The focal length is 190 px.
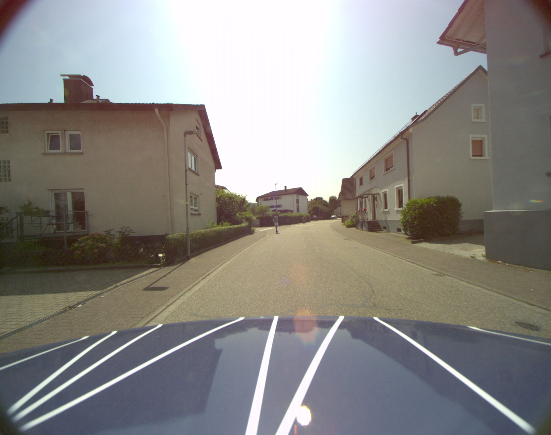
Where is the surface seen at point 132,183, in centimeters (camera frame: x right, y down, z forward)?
(-686, -170, 921)

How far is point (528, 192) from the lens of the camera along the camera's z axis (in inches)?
188

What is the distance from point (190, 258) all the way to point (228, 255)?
1.61 m

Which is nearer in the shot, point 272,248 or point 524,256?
point 524,256

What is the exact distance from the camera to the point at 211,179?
16852 mm

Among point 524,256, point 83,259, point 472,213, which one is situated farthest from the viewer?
point 472,213

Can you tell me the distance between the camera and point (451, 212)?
9506mm

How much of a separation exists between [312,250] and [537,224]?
259 inches

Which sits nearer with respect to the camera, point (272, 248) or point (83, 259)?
point (83, 259)

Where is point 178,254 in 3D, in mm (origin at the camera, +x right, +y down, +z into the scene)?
(-3516, 1234, 6912)

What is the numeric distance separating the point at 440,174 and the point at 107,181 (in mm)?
17331

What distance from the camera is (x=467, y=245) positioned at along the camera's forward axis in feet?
26.9

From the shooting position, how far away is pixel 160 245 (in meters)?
9.30

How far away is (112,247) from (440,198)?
14.9 meters

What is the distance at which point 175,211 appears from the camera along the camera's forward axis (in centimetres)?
960

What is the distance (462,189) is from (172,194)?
51.8ft

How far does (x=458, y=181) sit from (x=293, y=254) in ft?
34.8

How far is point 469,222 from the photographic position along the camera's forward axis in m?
11.1

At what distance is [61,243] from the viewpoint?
9005mm

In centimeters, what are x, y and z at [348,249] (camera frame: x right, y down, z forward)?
(347, 144, 929)

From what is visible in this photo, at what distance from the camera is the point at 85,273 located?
6033 mm

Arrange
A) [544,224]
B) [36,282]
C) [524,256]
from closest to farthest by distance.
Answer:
[544,224] → [524,256] → [36,282]
